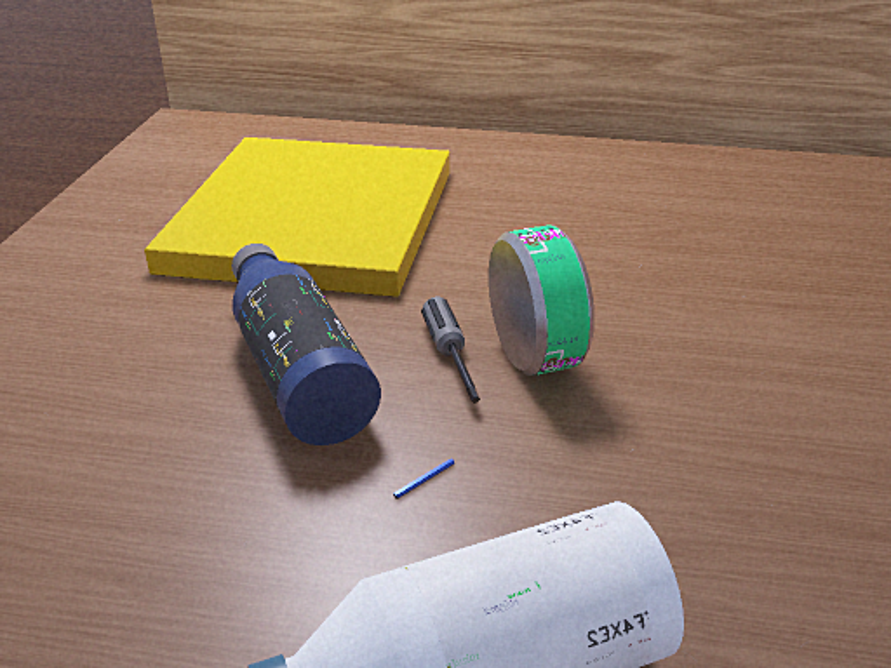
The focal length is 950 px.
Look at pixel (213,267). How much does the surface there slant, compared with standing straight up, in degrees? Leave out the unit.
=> 0
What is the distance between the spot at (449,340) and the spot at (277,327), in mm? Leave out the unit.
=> 108
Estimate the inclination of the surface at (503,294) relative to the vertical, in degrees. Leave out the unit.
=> 0
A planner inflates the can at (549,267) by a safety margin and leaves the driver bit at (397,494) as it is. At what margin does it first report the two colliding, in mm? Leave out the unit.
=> 75
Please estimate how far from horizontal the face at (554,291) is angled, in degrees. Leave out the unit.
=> 51
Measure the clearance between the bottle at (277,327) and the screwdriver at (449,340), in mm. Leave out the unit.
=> 53
